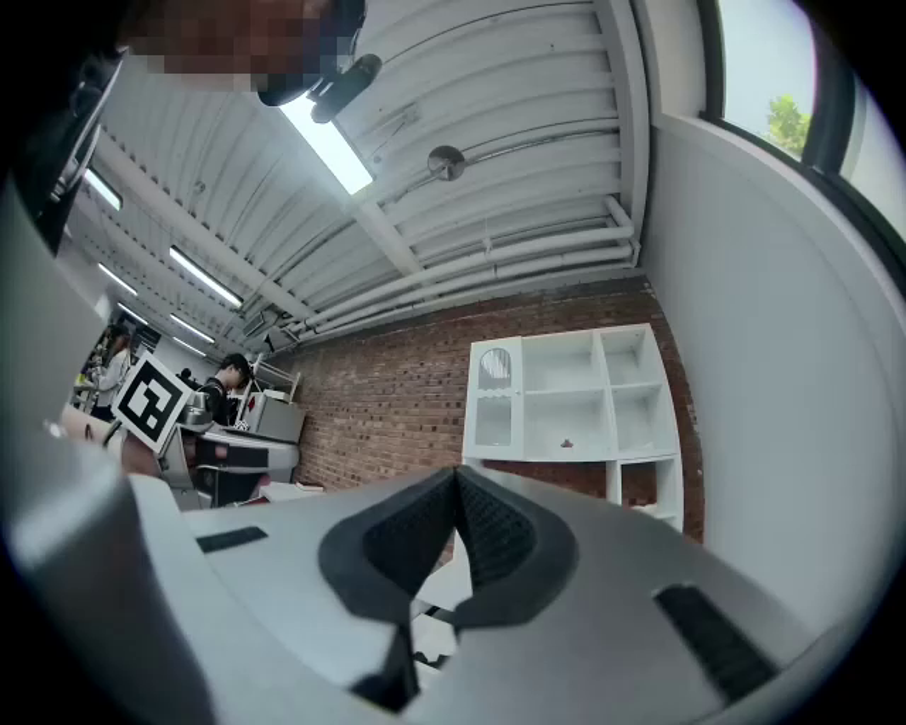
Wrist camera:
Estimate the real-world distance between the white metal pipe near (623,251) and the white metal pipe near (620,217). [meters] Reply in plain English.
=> Just about 0.240 m.
